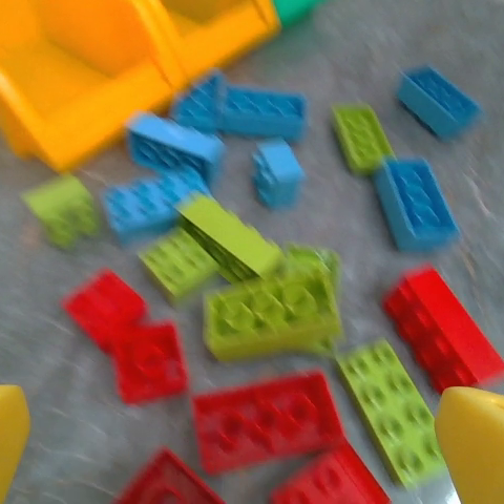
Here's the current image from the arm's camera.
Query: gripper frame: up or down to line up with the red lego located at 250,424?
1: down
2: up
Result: 1
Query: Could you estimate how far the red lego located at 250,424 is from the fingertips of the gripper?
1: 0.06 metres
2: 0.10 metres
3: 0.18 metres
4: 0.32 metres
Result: 2
